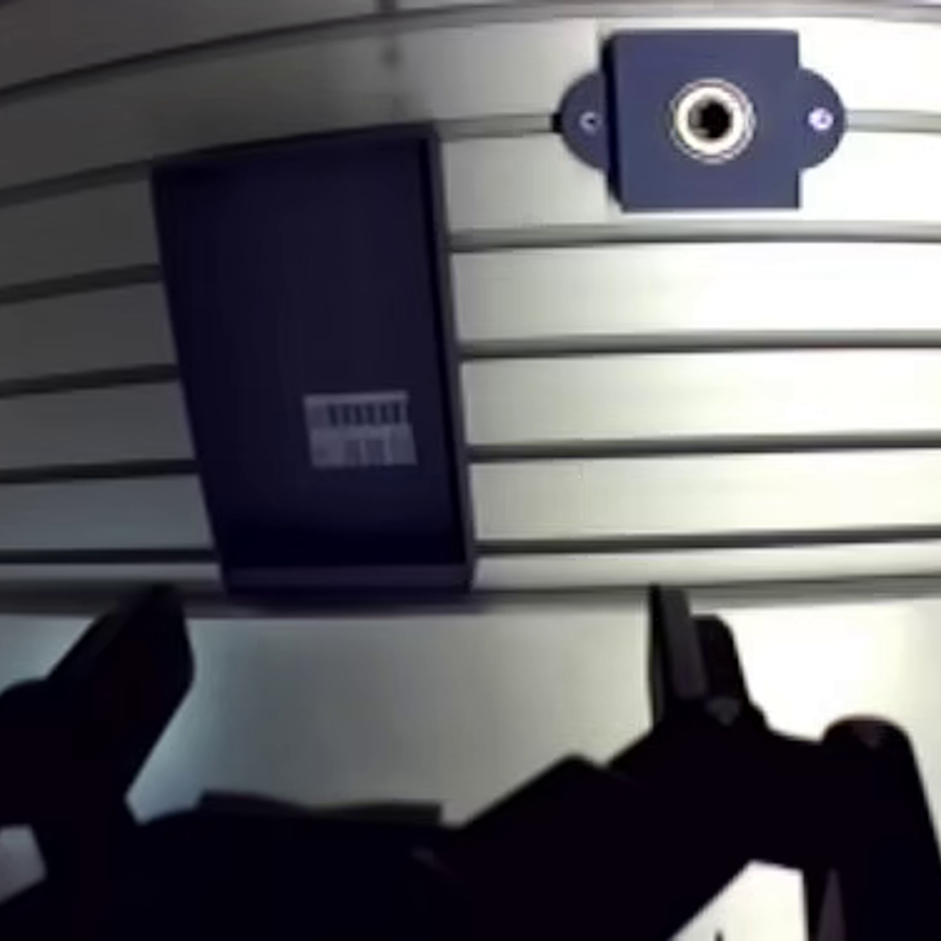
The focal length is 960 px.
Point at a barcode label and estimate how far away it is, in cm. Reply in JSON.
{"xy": [356, 424], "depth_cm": 43.5}
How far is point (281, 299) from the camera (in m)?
0.411
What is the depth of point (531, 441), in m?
0.445
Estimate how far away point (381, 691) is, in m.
0.497
